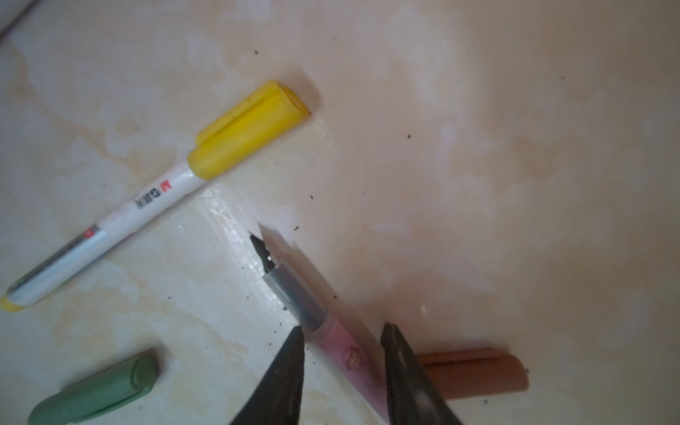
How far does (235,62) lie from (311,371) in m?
0.118

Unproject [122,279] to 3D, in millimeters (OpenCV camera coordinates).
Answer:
(-93, 30, 99)

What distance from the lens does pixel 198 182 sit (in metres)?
0.083

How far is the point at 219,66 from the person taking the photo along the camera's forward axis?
0.082 metres

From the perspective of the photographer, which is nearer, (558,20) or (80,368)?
(558,20)

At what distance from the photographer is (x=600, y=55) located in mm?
75

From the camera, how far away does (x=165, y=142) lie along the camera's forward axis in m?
0.088

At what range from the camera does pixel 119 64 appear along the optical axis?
0.274ft

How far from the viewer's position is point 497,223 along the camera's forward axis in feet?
0.283

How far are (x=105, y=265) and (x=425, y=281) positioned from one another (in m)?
0.132

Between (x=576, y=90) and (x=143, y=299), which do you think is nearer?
(x=576, y=90)

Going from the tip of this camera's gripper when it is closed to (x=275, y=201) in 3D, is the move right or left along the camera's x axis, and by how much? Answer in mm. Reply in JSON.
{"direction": "left", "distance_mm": 25}

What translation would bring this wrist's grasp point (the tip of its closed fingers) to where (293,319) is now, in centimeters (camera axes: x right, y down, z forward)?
(-2.0, -0.5, 0.4)

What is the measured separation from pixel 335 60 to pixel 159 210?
0.080 meters

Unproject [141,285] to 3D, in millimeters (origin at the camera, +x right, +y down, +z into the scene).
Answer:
(-85, 33, 100)

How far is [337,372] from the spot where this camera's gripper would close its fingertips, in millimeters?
20

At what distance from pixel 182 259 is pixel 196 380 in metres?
0.055

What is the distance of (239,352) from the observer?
10.3cm

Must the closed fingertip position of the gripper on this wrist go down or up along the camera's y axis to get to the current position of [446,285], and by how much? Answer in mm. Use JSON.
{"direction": "up", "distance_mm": 20}

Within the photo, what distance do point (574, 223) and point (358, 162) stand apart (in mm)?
80

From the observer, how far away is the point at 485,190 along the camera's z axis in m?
0.084

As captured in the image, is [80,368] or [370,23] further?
[80,368]

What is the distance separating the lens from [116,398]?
0.097 metres

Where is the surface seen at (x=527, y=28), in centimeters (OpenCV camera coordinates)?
(5.8, -5.1, 7.4)

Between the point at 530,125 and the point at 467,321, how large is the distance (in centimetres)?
7.1
